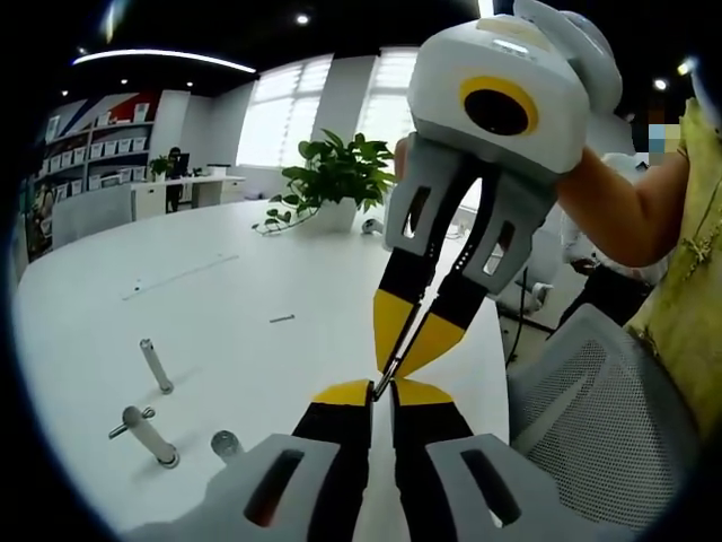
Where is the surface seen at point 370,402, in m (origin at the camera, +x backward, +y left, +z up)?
(-0.086, 0.003, -0.051)

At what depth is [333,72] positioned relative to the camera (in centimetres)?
223.2

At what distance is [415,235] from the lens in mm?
113

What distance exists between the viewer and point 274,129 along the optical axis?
2.886 meters

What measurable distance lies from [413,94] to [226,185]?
3.329m

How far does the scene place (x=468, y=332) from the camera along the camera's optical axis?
38.8 centimetres

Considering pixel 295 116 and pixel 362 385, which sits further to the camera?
pixel 295 116

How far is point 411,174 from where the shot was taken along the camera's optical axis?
0.111 meters

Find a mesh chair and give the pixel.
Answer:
(587, 395)

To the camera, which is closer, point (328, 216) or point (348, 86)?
point (328, 216)

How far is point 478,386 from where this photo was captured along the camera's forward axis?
268 mm

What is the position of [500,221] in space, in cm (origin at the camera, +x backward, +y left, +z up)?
(-10.0, -5.8, 2.5)

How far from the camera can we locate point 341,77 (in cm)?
221.1

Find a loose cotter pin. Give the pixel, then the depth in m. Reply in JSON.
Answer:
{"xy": [283, 320], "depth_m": 0.318}

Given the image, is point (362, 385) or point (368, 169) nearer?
point (362, 385)

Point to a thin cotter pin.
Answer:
(386, 378)

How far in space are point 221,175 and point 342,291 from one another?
143.18 inches

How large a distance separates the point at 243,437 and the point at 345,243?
62.7 centimetres

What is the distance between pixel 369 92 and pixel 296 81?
1414mm

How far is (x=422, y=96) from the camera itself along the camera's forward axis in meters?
0.070
